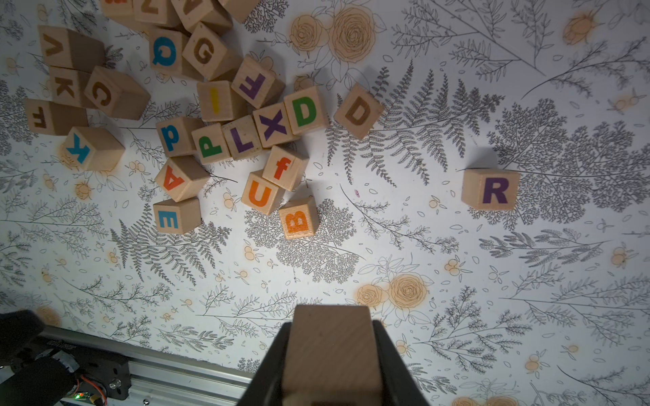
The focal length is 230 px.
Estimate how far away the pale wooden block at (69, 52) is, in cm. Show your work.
Actual span ≈ 3.1 cm
Edges: (67, 67), (73, 31)
Span in pixels = √((73 − 67)² + (67 − 31)²) = 36 px
Depth = focal length × actual span ÷ span in pixels = 230 × 3.1 ÷ 36 = 19.8 cm
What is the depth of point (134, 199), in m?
0.261
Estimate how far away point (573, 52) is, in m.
0.179
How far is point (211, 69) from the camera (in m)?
0.188
